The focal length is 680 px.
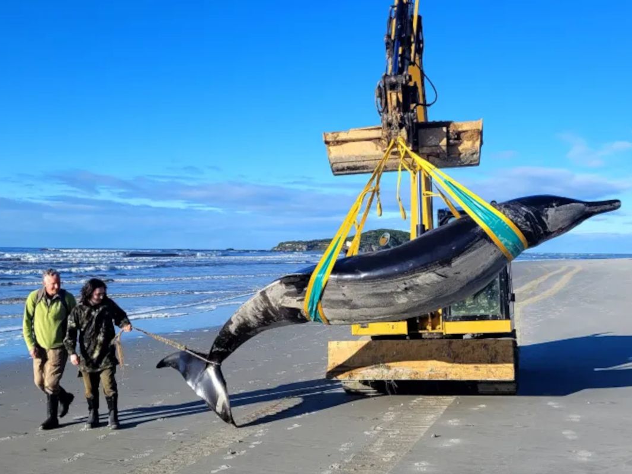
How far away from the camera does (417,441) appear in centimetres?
646

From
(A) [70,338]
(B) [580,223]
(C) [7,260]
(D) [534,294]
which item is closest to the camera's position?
(B) [580,223]

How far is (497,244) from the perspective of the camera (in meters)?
5.89

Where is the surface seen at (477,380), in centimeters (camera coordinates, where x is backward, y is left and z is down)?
(-781, -186, 165)

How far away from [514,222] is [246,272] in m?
36.9

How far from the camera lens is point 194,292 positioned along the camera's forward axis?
26.9 metres

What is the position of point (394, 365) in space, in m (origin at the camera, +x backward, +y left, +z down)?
(-8.10, -0.94, 1.54)

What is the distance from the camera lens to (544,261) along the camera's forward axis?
59755 mm

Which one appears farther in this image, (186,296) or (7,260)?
(7,260)

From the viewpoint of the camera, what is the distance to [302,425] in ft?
24.0

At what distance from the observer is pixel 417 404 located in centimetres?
808

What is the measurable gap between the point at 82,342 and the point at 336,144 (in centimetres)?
367

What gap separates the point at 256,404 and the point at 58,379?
7.76ft

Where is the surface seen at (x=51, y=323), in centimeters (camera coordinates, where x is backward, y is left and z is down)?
(-751, 295, 96)

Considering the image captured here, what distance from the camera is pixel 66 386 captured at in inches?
391

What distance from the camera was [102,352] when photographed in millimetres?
7346

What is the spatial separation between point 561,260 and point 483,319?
6049 centimetres

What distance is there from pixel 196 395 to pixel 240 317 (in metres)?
2.66

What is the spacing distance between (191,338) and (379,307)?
9366 millimetres

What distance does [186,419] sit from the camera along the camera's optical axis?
7730 mm

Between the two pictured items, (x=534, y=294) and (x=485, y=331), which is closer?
(x=485, y=331)

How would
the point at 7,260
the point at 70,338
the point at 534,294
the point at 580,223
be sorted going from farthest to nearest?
1. the point at 7,260
2. the point at 534,294
3. the point at 70,338
4. the point at 580,223

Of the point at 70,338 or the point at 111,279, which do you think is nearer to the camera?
the point at 70,338
